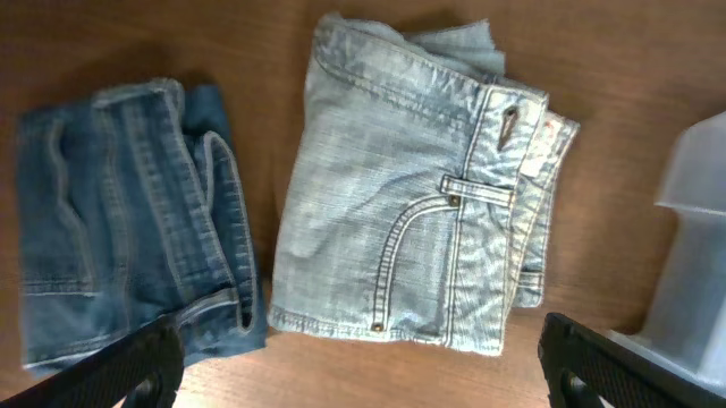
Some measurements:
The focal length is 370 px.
Input: I'm curious how wide the light blue jeans at (412,243) is. (Unit: centimeters) Reply in plain English.
Output: About 19.3 cm across.
Input: What is the distance between the camera and the light blue jeans at (412,243)? (Unit: centimeters) Reply in plain English.
Output: It's about 27.6 cm away.
